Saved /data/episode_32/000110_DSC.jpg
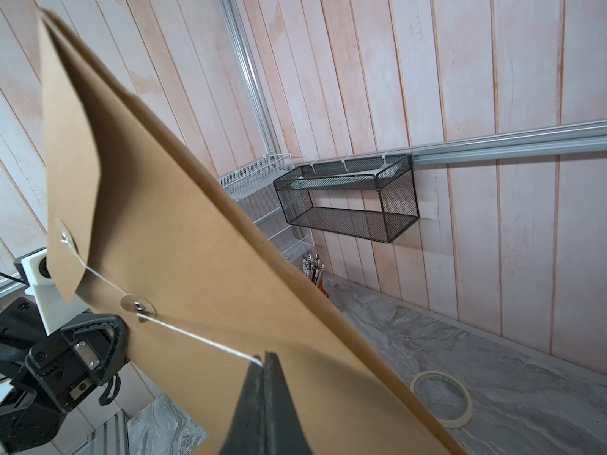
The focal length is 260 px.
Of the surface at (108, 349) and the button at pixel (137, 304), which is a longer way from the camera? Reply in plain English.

Of the surface at (108, 349) and the button at pixel (137, 304), the one farther from the camera is the surface at (108, 349).

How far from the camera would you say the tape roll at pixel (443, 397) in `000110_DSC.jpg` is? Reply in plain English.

Measured from the camera, the tape roll at pixel (443, 397) in `000110_DSC.jpg` is 50.3 cm away.

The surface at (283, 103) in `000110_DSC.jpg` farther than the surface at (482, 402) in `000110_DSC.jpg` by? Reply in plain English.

The depth of the surface at (283, 103) in `000110_DSC.jpg` exceeds that of the surface at (482, 402) in `000110_DSC.jpg` by 29.5 cm.

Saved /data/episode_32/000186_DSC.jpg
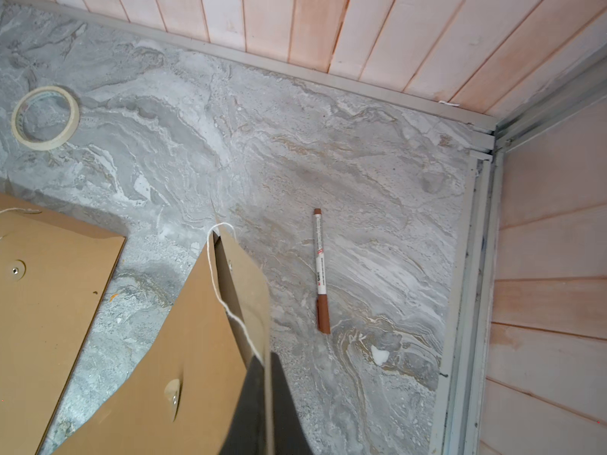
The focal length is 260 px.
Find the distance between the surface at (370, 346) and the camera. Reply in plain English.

Relative to the camera, the surface at (370, 346) sits at a depth of 31.6 cm.

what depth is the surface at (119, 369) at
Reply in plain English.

From where the picture was taken, the surface at (119, 369) is about 27.0 cm away.

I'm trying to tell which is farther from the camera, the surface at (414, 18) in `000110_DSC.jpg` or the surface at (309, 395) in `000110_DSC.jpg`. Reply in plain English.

Of the surface at (414, 18) in `000110_DSC.jpg` and the surface at (309, 395) in `000110_DSC.jpg`, the one farther from the camera is the surface at (414, 18) in `000110_DSC.jpg`.

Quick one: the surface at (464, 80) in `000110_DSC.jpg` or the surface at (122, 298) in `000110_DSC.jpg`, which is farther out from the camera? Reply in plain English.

Comparing the surface at (122, 298) in `000110_DSC.jpg` with the surface at (464, 80) in `000110_DSC.jpg`, the object at greater depth is the surface at (464, 80) in `000110_DSC.jpg`.

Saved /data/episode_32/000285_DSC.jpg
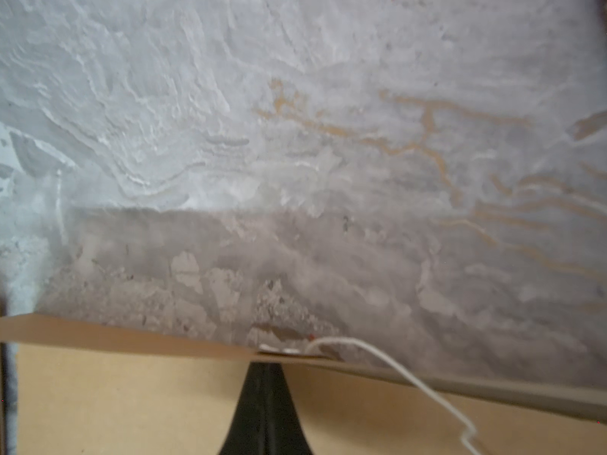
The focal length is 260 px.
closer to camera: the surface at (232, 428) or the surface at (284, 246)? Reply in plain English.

Checking the surface at (232, 428) against the surface at (284, 246), the one with less depth is the surface at (232, 428).

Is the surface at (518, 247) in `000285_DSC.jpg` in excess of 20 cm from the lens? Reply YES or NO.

NO

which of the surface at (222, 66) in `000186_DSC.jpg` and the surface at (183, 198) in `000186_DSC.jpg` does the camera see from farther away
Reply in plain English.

Measured from the camera, the farther of the surface at (222, 66) in `000186_DSC.jpg` and the surface at (183, 198) in `000186_DSC.jpg` is the surface at (222, 66) in `000186_DSC.jpg`.

